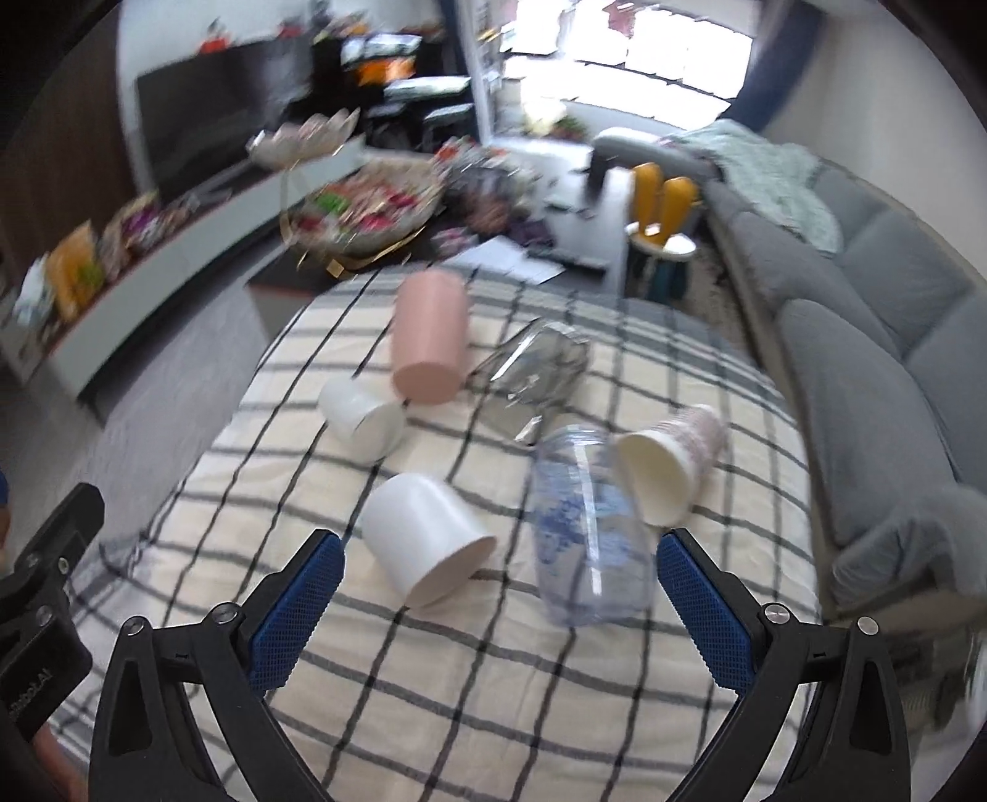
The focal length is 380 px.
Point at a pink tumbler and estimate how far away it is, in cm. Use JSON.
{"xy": [430, 335], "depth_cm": 29.3}
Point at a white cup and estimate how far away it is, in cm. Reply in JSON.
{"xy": [419, 530], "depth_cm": 19.6}
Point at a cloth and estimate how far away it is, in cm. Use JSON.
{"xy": [464, 697], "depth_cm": 19.1}
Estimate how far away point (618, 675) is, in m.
0.202
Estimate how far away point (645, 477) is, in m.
0.248
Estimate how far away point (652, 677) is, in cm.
20.0
